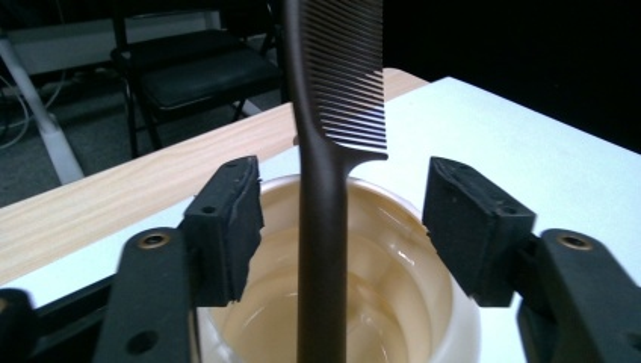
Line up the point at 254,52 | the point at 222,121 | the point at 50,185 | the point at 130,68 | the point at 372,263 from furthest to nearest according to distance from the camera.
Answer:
the point at 222,121 → the point at 50,185 → the point at 254,52 → the point at 130,68 → the point at 372,263

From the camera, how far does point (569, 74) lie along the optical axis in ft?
2.81

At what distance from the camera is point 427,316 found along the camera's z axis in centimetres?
13.6

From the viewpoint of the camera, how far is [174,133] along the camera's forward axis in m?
1.37

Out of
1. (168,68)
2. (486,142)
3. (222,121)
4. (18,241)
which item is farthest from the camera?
(222,121)

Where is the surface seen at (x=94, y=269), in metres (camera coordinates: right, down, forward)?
(-0.141, 0.055, 0.203)

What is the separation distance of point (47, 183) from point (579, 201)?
145.7 centimetres

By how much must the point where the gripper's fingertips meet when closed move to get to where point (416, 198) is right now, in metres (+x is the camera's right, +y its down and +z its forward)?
(0.070, 0.012, 0.163)

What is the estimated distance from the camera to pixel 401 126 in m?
0.36

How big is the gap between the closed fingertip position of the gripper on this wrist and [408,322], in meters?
0.08

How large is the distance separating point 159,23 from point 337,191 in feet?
4.51

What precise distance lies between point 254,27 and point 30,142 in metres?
1.37

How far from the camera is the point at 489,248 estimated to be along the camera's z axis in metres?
0.07

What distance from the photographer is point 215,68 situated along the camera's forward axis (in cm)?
92.3

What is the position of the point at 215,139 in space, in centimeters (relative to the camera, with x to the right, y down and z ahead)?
(-11.0, -4.4, 34.3)

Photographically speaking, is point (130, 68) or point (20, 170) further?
point (20, 170)

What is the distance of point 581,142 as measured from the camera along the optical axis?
1.207 ft

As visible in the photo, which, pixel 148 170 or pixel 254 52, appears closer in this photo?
pixel 148 170

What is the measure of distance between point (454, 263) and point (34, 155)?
160.9 centimetres

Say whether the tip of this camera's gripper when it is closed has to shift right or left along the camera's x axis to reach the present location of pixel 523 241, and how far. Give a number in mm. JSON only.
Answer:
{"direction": "right", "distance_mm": 36}

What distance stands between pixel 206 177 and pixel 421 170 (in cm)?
19.8

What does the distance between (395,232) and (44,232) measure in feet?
0.86

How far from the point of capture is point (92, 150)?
1.27 meters

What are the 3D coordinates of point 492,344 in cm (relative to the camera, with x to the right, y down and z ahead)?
(9.9, 9.4, 18.9)

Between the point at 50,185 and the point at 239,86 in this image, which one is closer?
the point at 239,86

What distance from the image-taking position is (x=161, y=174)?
0.30 m

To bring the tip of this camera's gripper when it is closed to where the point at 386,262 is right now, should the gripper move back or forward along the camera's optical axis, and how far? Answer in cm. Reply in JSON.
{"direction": "forward", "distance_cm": 4.1}
